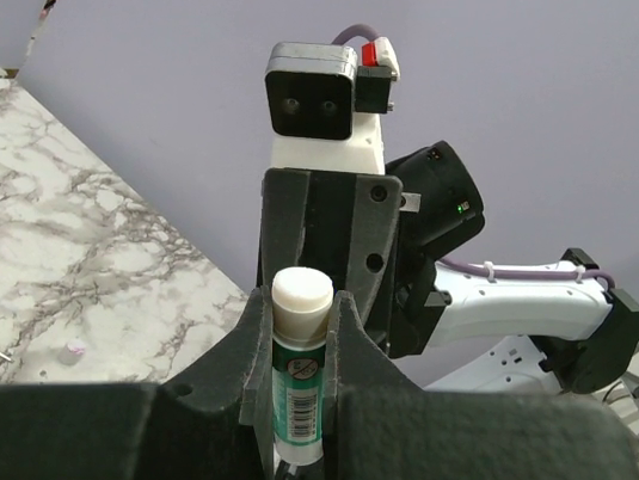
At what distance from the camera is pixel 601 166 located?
0.68 meters

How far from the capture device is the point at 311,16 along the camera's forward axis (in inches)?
27.71

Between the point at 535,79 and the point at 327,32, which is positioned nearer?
the point at 535,79

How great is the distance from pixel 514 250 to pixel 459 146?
0.19 m

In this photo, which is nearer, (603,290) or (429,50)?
(603,290)

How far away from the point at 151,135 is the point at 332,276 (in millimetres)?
685

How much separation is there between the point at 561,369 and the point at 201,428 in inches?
19.34

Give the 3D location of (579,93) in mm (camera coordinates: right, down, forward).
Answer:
(370, -208, 653)

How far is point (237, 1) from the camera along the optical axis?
0.72 m

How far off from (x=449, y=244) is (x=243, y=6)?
1.886 ft

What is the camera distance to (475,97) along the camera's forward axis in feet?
2.25

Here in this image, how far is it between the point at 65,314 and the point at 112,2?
52.6cm

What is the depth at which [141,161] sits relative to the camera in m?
0.83

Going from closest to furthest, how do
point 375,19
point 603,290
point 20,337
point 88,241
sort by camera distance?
point 603,290 → point 20,337 → point 88,241 → point 375,19

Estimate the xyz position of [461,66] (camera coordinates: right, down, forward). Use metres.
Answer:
(0.208, -0.253, 0.678)

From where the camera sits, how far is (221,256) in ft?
2.77

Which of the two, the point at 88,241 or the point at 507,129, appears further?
the point at 507,129

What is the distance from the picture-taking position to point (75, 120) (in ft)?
2.69

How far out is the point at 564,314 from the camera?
1.330 ft

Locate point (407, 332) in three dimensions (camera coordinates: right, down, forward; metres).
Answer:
(0.065, 0.068, 0.343)

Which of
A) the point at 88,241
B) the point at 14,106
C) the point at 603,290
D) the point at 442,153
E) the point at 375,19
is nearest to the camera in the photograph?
the point at 442,153

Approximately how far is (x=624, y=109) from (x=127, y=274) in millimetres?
733

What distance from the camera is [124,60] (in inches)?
30.98
